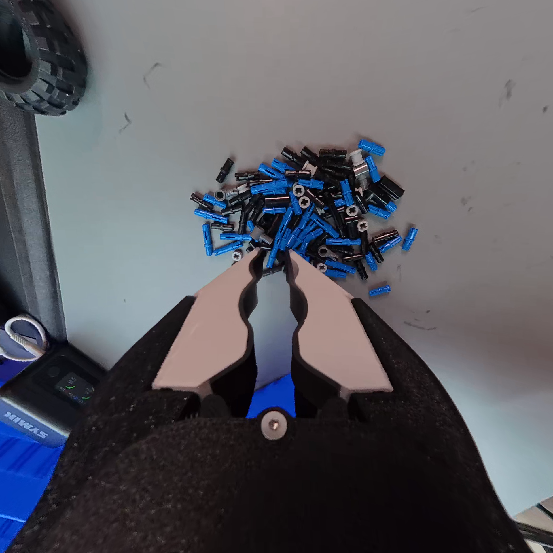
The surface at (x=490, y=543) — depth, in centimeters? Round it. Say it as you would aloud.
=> four centimetres
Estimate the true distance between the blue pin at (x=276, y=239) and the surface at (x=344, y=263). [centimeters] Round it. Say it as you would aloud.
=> five centimetres
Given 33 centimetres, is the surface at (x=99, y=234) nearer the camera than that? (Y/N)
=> Y
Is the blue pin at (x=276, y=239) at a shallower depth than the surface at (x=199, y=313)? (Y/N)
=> N
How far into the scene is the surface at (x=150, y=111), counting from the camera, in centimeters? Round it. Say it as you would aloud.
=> fourteen centimetres
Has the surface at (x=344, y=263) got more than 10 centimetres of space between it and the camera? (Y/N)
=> Y
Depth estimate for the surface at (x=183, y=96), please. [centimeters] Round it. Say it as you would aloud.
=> fourteen centimetres
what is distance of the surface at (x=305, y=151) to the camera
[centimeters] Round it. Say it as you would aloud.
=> fourteen centimetres
